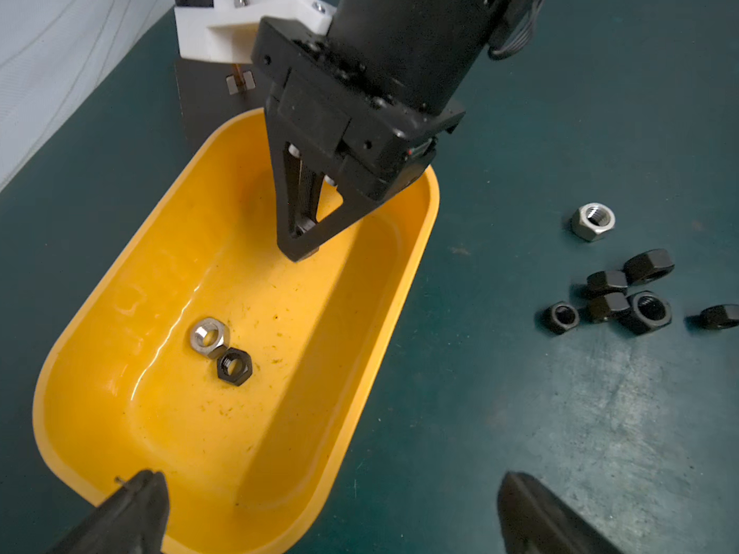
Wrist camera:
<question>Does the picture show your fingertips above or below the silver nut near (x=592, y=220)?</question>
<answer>Below</answer>
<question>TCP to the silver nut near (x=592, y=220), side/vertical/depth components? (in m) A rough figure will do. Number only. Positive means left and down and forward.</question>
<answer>-0.20, -0.01, 0.20</answer>
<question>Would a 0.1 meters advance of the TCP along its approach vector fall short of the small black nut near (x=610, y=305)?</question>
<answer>Yes</answer>
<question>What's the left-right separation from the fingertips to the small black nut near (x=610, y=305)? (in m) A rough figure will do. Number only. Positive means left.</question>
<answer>-0.18</answer>
